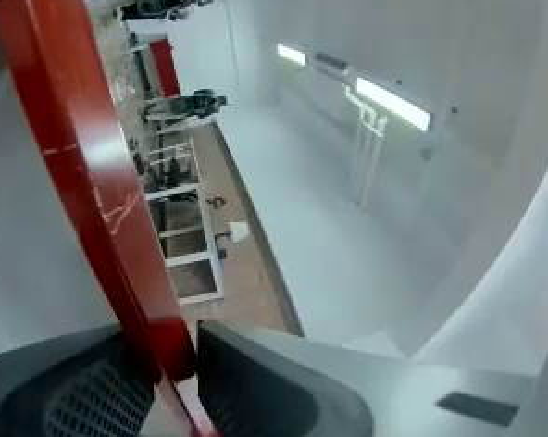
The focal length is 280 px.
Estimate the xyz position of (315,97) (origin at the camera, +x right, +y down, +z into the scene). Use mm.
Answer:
(832, -2140, 4965)

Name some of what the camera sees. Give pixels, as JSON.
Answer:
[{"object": "lid", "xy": [63, 84]}]

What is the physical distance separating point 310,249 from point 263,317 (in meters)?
1.00

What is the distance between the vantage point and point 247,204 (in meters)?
4.16

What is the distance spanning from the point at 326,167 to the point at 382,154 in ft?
3.28

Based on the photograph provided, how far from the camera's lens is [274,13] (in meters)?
5.21

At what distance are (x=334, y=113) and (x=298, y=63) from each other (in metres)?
1.19

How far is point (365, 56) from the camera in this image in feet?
12.44

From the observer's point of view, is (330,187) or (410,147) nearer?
(410,147)

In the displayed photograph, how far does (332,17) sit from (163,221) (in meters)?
4.23

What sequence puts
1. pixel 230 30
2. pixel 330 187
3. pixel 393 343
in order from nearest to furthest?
1. pixel 393 343
2. pixel 330 187
3. pixel 230 30

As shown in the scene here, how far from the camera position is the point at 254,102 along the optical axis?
21.147 feet

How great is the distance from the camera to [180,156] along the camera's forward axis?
150.59 inches

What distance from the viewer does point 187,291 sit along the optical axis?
3.09m

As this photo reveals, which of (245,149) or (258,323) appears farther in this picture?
(245,149)

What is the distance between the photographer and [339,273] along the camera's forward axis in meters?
3.28

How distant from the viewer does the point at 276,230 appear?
12.155 feet

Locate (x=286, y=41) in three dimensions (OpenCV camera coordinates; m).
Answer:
(0.478, -3.840, 5.675)
